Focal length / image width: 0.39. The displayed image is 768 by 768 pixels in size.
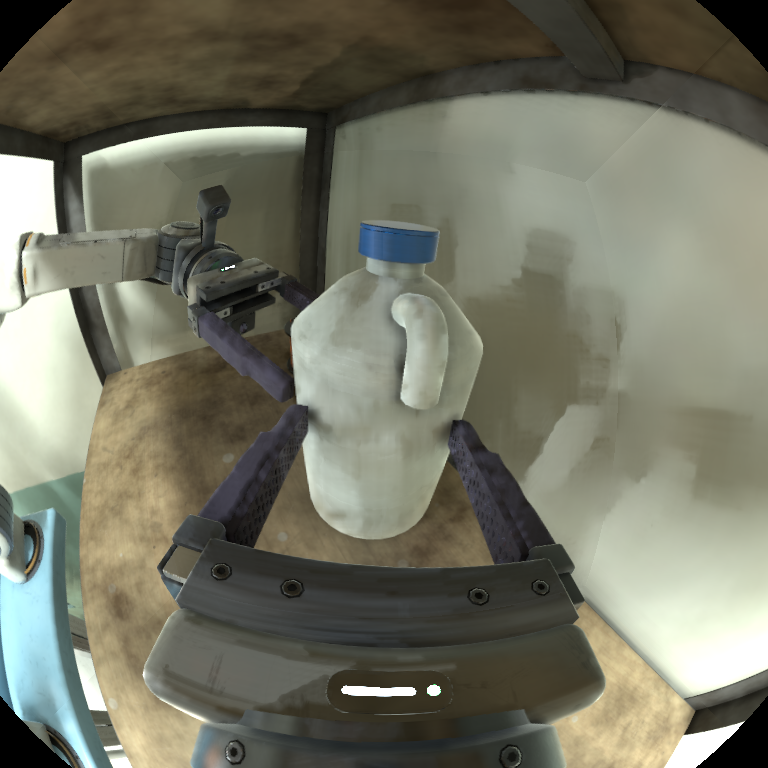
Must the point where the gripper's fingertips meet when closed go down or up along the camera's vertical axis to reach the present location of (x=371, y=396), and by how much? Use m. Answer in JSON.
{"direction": "up", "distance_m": 0.018}

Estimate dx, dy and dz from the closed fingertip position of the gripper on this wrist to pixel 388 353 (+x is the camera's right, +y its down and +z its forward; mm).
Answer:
(4, -38, -34)

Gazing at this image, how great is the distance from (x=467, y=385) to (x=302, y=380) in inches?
3.50

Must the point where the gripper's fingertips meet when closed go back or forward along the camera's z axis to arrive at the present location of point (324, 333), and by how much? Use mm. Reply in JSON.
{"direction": "back", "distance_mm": 25}

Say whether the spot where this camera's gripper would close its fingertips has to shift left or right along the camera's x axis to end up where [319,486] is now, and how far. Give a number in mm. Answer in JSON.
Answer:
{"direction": "left", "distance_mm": 45}

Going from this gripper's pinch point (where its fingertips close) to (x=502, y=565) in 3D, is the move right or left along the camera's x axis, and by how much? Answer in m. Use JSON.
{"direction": "right", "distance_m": 0.029}

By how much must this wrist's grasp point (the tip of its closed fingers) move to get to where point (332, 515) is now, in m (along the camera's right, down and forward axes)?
(-0.038, 0.080, 0.051)

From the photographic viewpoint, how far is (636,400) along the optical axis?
0.15m

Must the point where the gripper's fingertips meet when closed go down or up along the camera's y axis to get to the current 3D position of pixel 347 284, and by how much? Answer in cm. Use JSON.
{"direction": "up", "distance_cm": 7.6}

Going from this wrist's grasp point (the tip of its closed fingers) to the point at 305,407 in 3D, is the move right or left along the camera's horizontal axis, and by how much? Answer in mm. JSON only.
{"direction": "left", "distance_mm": 41}

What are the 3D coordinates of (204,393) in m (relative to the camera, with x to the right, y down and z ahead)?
(-0.263, 0.014, 0.383)

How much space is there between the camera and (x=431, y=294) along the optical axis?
0.480ft

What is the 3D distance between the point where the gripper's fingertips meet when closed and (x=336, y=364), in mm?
50

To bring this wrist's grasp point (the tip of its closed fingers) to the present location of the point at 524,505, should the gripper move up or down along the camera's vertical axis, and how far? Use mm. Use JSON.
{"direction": "down", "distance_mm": 19}

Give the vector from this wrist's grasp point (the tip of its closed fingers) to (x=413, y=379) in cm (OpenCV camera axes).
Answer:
(1.3, -2.6, -5.5)

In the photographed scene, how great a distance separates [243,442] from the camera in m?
0.33

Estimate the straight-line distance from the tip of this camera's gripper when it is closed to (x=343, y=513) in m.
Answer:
0.09

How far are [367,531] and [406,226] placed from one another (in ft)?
0.70

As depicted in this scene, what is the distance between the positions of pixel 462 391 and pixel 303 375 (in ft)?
0.28

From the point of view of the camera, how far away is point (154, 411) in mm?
337
